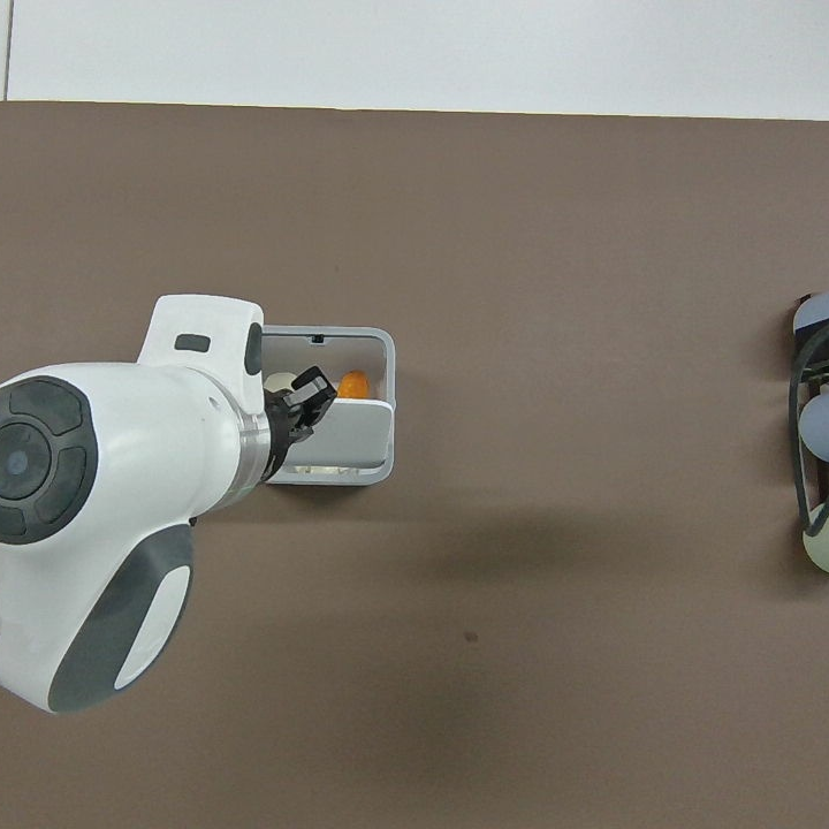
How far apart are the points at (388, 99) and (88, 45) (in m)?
0.364
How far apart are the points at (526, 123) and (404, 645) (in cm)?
61.5
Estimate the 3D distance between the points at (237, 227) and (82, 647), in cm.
63.6
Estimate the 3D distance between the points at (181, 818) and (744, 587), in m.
0.648
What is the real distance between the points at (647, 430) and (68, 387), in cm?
71.9
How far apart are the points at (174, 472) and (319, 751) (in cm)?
56.1
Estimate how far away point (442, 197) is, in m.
0.924
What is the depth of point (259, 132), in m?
0.927
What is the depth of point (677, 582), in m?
0.858
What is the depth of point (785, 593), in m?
0.858
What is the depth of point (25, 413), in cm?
33.3
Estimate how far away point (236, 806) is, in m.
0.821
